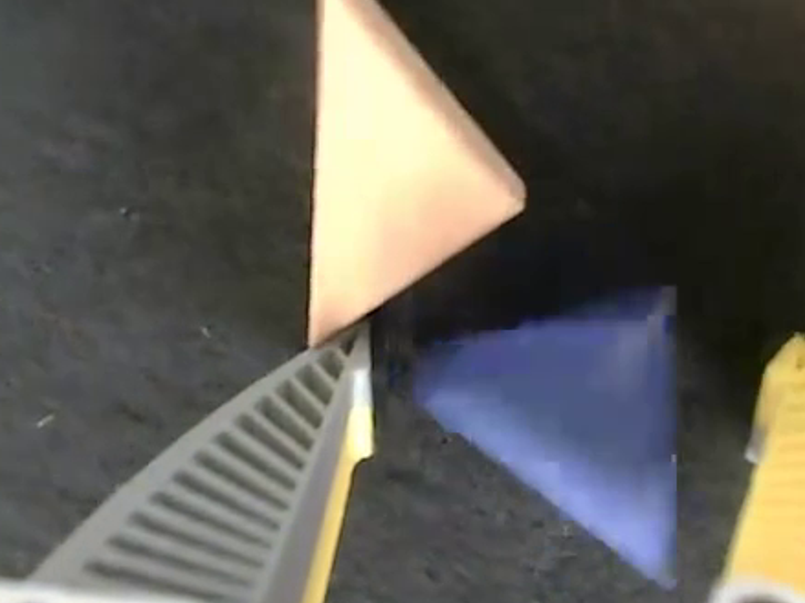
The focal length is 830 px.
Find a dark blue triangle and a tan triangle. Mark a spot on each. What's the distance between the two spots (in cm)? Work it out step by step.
Dark blue triangle: pixel (571, 420), depth ≈ 11.0 cm
Tan triangle: pixel (389, 173), depth ≈ 10.1 cm
Gap across the image ≈ 4.0 cm
Depth gap = 11.0 - 10.1 = 0.9 cm
Total distance = √(gap across the image² + depth gap²) = √(4.0² + 0.9²) = 4.1 cm
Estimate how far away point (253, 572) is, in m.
0.08
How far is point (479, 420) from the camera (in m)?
0.11
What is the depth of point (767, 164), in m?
0.10
